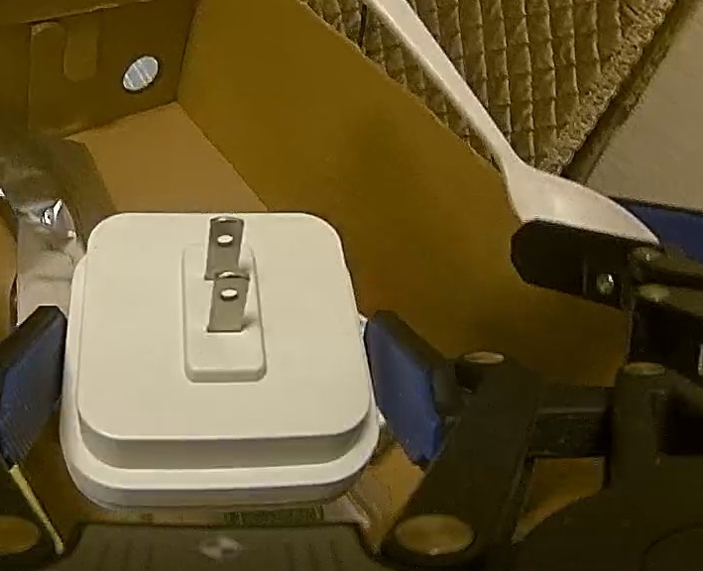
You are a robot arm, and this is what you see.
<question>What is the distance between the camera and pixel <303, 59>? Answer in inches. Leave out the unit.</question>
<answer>14.0</answer>
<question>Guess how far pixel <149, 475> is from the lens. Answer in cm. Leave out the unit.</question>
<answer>12.3</answer>
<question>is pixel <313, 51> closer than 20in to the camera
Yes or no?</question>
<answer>Yes.</answer>
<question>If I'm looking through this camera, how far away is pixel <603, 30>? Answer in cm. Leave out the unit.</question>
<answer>65.5</answer>
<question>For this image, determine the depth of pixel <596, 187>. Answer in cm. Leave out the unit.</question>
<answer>82.2</answer>
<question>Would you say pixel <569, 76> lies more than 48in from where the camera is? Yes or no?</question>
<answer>No.</answer>
